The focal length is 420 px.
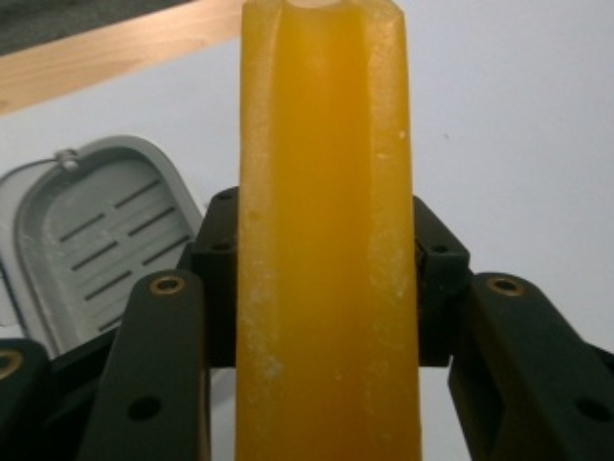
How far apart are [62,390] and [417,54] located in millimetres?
311

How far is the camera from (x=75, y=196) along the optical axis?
0.649 feet

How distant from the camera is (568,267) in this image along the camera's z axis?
264 millimetres

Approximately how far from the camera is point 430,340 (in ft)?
0.284

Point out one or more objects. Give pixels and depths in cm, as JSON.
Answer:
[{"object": "orange block", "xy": [321, 239], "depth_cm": 7.4}, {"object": "small grey dish", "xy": [96, 239], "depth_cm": 19.3}]

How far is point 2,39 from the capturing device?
0.967m

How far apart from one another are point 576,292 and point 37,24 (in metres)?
1.250

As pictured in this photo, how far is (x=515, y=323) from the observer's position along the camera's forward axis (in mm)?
68

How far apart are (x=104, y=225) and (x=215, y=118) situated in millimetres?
104

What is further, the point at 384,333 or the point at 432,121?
the point at 432,121

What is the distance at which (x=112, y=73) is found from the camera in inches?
10.95

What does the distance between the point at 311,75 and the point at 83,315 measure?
16.3 centimetres

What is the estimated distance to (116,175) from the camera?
19.9 centimetres

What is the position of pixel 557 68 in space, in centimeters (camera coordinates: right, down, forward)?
(18.9, -12.3, 32.3)

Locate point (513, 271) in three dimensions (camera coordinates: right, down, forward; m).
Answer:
(0.124, 0.025, 0.257)

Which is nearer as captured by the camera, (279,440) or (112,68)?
(279,440)

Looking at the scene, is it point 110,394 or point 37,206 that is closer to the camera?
point 110,394

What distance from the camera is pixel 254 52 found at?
0.262 ft
